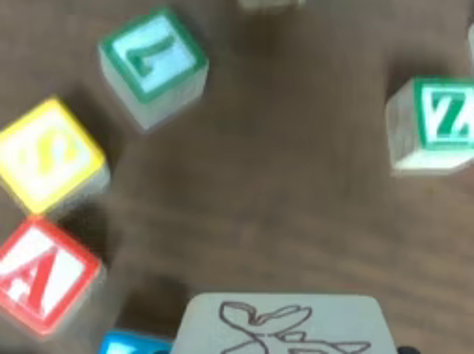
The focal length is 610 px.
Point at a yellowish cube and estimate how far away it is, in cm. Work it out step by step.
Location: (41, 155)
Endpoints: (18, 119), (72, 200)
Apparent span = sqrt((72 - 18)^2 + (200 - 119)^2) = 97 px
Physical span ≈ 3.3 cm
Distance = focal length * physical span / apparent span = 610 * 3.3 / 97 = 20.8 cm
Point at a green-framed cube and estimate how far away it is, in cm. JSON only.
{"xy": [437, 125], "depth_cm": 23.6}
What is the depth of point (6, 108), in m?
0.236
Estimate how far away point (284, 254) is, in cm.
24.4
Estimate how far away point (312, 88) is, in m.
0.263
